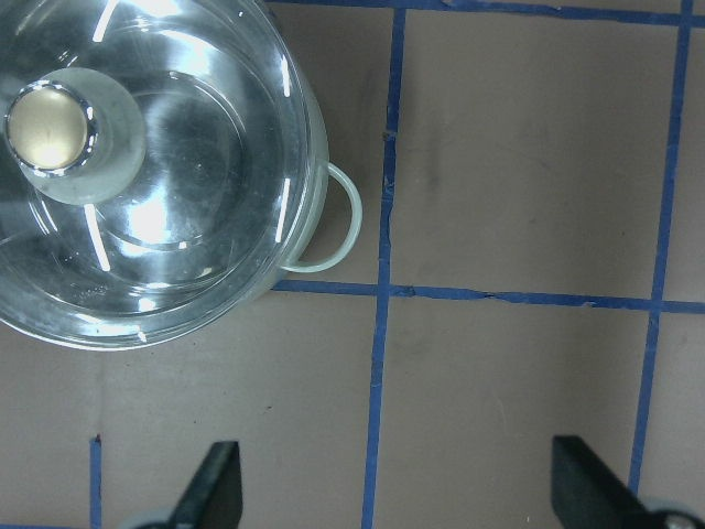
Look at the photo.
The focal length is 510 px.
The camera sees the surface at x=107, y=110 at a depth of 9.9 inches.
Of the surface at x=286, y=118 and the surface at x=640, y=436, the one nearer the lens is the surface at x=286, y=118.
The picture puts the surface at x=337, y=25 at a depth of 16.5 inches.
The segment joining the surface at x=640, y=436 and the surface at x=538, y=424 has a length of 3.6 inches.
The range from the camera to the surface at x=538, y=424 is 17.7 inches.
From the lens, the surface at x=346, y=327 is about 17.4 inches away.
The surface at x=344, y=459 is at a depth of 17.8 inches.
